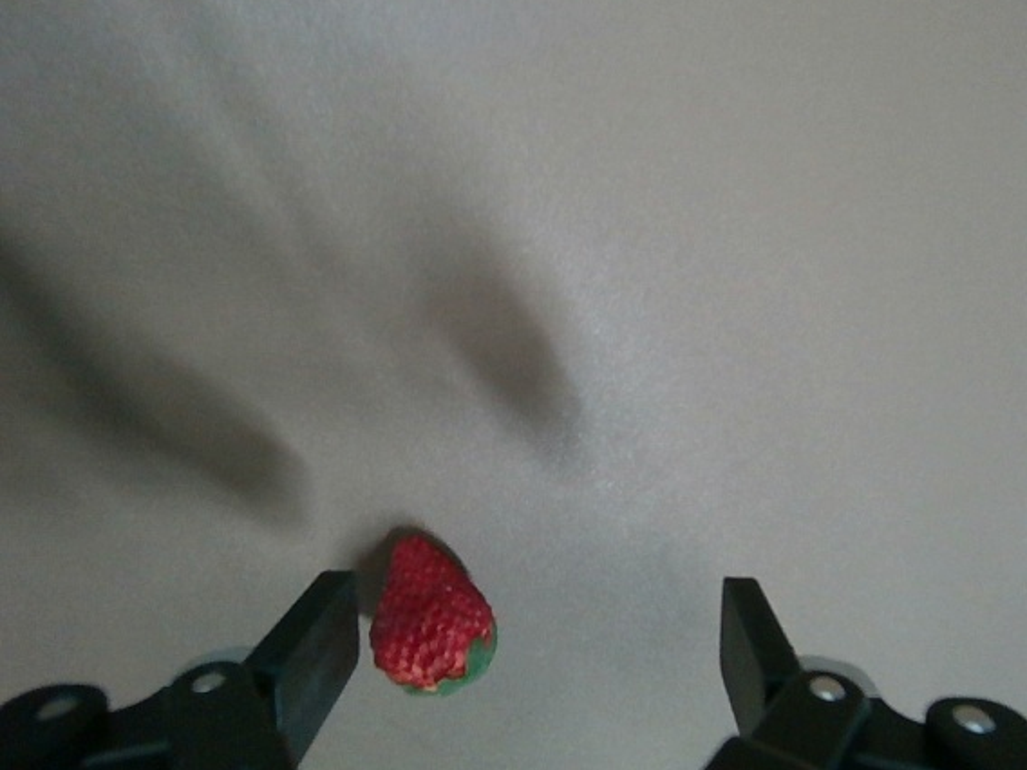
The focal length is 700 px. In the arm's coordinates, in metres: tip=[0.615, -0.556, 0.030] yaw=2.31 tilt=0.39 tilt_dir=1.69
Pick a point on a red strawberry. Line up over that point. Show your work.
Red strawberry: at (431, 631)
Where the gripper would land: (507, 546)
Offset right in the picture ≈ -0.026 m
Offset up in the picture ≈ 0.006 m (measured in the arm's xy plane; from this camera angle, the point appears below the landing spot)
Picture right, in the arm's axes = (cos(yaw), sin(yaw)) = (cos(2.31), sin(2.31)) = (-0.674, 0.739)
Picture up, in the arm's axes = (-sin(yaw), cos(yaw)) = (-0.739, -0.674)
Move = offset right · picture right + offset up · picture up = -0.026 · (-0.674, 0.739) + 0.006 · (-0.739, -0.674) = (0.013, -0.023) m
Goal = tip + move = (0.615, -0.556) + (0.013, -0.023) = (0.628, -0.579) m
Length of the move = √(0.013² + (-0.023)²) = 0.026 m
Lined up to begin with (within 0.02 m)? 0.026 ≥ 0.02, so no
